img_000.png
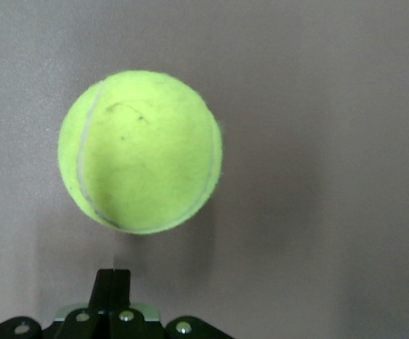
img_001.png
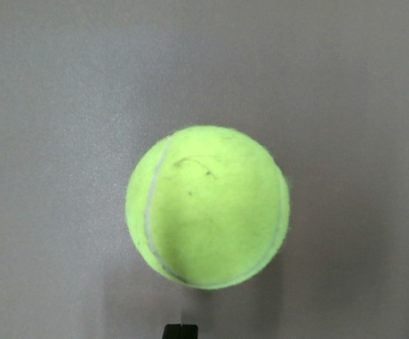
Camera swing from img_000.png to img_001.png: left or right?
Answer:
left
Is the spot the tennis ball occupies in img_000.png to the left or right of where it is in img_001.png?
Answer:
left
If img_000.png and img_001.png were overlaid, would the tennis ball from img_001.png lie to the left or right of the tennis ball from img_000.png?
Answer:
right
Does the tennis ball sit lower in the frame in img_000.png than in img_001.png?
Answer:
no
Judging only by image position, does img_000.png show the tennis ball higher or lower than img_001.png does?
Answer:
higher
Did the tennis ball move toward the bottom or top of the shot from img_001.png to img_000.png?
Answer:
top
